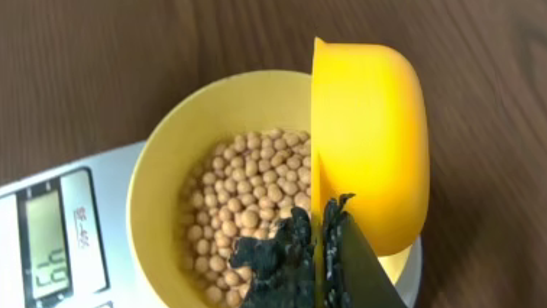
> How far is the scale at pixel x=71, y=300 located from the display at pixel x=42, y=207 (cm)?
Roughly 5.2 centimetres in a straight line.
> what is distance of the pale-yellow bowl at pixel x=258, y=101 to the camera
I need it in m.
The camera is 0.235 metres from the pale-yellow bowl at pixel x=258, y=101.
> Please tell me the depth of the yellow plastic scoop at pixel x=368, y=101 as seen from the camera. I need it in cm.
Close to 12.0 centimetres.
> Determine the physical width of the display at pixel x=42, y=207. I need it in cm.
Around 1.8 centimetres across.
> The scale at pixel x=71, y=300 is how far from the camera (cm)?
22.7 centimetres from the camera.
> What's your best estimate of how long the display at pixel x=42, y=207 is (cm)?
Around 5.1 centimetres, longest side.
